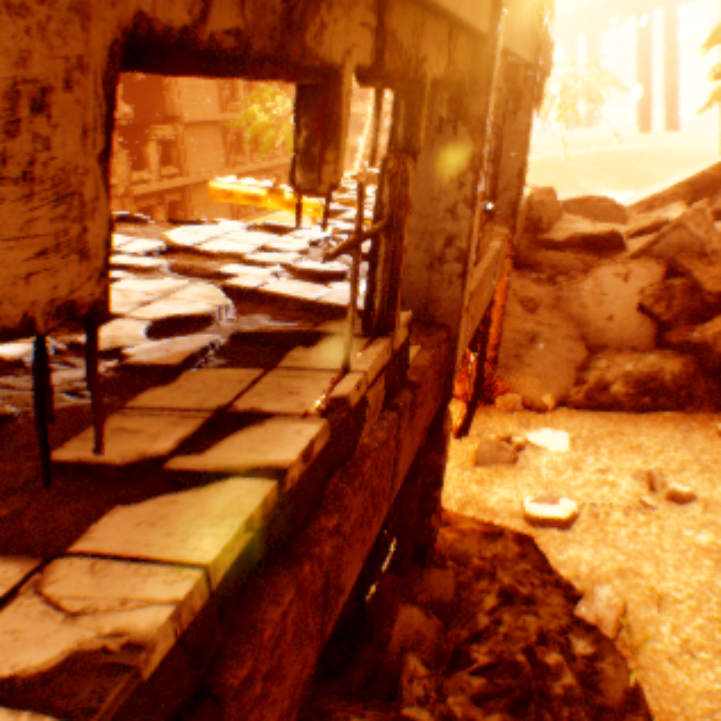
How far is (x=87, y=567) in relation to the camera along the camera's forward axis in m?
2.46

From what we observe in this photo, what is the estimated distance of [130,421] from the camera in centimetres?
354

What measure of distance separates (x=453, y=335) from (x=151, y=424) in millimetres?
3156

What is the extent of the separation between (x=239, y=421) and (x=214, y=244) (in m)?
4.72

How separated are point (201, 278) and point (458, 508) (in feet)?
12.8

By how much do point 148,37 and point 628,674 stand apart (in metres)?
5.92

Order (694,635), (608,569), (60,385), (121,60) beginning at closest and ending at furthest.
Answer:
(121,60) → (60,385) → (694,635) → (608,569)

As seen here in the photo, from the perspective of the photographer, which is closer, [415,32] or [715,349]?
[415,32]

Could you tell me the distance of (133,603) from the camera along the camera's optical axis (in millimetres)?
2265

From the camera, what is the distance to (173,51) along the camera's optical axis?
1.60m

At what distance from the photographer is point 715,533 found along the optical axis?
307 inches

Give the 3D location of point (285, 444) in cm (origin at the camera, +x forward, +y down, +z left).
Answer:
(316, 32, 30)

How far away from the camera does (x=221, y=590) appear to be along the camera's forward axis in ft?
8.29

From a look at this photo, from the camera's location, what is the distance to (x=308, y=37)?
7.46 ft

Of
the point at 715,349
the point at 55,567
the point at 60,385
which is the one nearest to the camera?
the point at 55,567

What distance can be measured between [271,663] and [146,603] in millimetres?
813

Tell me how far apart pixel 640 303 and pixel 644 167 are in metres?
56.2

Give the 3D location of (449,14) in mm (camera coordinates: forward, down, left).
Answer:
(3768, -1930, -494)

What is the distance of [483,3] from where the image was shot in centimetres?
471

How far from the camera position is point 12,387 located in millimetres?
4305

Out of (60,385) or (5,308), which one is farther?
(60,385)

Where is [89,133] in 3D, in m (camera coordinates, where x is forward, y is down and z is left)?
(1.36, -0.44, 0.51)

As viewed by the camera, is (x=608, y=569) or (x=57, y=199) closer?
(x=57, y=199)
